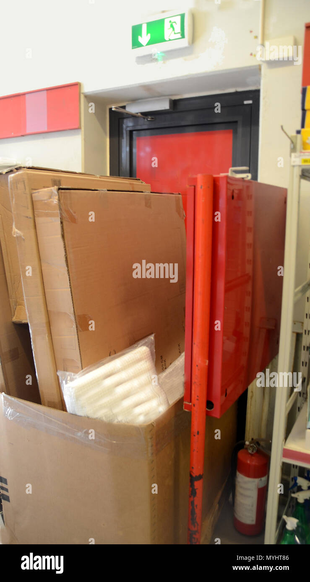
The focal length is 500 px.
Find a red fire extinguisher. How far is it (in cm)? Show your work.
Position in the image: (250, 490)
Endpoints: (248, 534), (253, 442)
Span in pixels = √((253 - 248)² + (534 - 442)²) = 92 px
Real span ≈ 47.5 cm
Depth = focal length × real span / span in pixels = 500 × 47.5 / 92 = 258.2 cm
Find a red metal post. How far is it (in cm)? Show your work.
Position in the image: (199, 348)
Endpoints: (193, 543), (202, 174)
Span in pixels = √((202 - 193)² + (543 - 174)²) = 369 px
Real span ≈ 131.7 cm
Depth = focal length × real span / span in pixels = 500 × 131.7 / 369 = 178.5 cm
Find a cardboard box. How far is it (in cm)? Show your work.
Position in the image: (108, 271)
Endpoints: (103, 191), (117, 352)
Span in pixels = √((117 - 103)² + (352 - 191)²) = 162 px
Real span ≈ 63.6 cm
Depth = focal length × real span / span in pixels = 500 × 63.6 / 162 = 196.3 cm
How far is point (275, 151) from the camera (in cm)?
270.5
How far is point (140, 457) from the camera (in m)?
1.77
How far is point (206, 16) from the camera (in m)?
2.86
